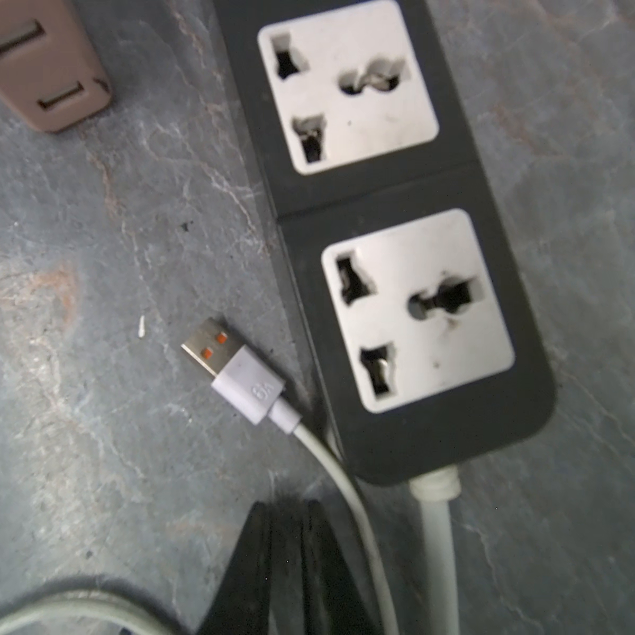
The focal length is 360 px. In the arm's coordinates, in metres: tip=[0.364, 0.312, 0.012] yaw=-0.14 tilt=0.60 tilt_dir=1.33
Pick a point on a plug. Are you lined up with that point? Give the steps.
Plug: pixel (19, 43)
Where the gripper would land if it went straight down: (288, 513)
Gap right in the picture ≈ -0.063 m
Gap up in the picture ≈ 0.105 m
Picture right, in the arm's axes = (cos(yaw), sin(yaw)) = (cos(-0.14), sin(-0.14)) = (0.990, -0.140)
Picture up, in the arm's axes = (-sin(yaw), cos(yaw)) = (0.140, 0.990)
Move = gap right * picture right + gap up * picture up = -0.063 * (0.990, -0.140) + 0.105 * (0.140, 0.990) = (-0.048, 0.113) m
New position = tip + move = (0.364, 0.312) + (-0.048, 0.113) = (0.316, 0.425) m
Distance to move = sqrt((-0.048)^2 + 0.113^2) = 0.123 m
Lined up (within 0.02 m)? 0.123 >= 0.02, so no
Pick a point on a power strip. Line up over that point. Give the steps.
Power strip: pixel (436, 378)
Where the gripper would land if it went straight down: (288, 513)
Gap right in the picture ≈ 0.028 m
Gap up in the picture ≈ 0.035 m
Picture right, in the arm's axes = (cos(yaw), sin(yaw)) = (cos(-0.14), sin(-0.14)) = (0.990, -0.140)
Picture up, in the arm's axes = (-sin(yaw), cos(yaw)) = (0.140, 0.990)
Move = gap right * picture right + gap up * picture up = 0.028 * (0.990, -0.140) + 0.035 * (0.140, 0.990) = (0.033, 0.031) m
New position = tip + move = (0.364, 0.312) + (0.033, 0.031) = (0.397, 0.343) m
Distance to move = sqrt(0.033^2 + 0.031^2) = 0.045 m
Lined up before the move (within 0.02 m)? 0.045 >= 0.02, so no
